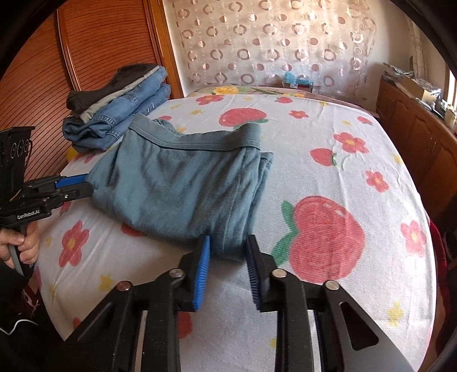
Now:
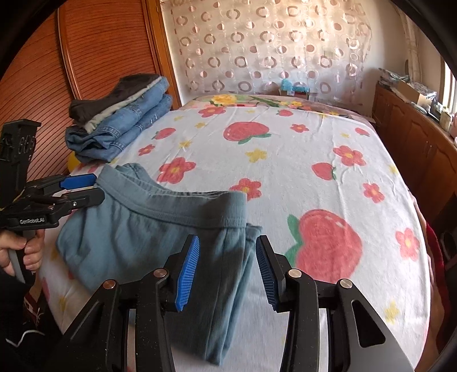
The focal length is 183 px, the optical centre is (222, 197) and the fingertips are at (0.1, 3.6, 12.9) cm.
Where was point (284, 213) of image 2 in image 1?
[278, 199]
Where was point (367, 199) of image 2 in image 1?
[370, 187]
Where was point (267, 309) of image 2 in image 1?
[253, 306]
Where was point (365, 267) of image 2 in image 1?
[367, 261]
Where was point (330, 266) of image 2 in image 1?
[328, 259]
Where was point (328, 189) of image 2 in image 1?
[328, 175]
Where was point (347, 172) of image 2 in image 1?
[348, 158]
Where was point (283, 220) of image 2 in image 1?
[277, 207]
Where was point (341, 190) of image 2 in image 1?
[342, 177]
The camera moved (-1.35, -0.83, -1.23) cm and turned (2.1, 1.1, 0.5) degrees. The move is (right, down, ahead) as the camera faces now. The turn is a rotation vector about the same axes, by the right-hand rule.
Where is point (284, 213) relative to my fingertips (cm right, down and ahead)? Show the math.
In image 1: (278, 199)
Lens distortion: too large to triangulate
Depth ~ 16.9 cm
Right of the camera ~ 6.0 cm
Down from the camera ~ 1.5 cm
Offset = (right, down, depth) - fingertips = (6.0, 1.5, 16.9) - (0.1, 3.6, 12.9) = (5.9, -2.1, 4.0) cm
Is that point where the fingertips would close? no
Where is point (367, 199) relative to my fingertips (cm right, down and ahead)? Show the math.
In image 1: (370, 187)
Lens distortion: too large to triangulate
Depth ~ 16.1 cm
Right of the camera ~ 16.6 cm
Down from the camera ~ 0.1 cm
Offset = (right, down, depth) - fingertips = (16.6, 0.1, 16.1) - (0.1, 3.6, 12.9) = (16.5, -3.5, 3.2) cm
Is that point where the fingertips would close? no
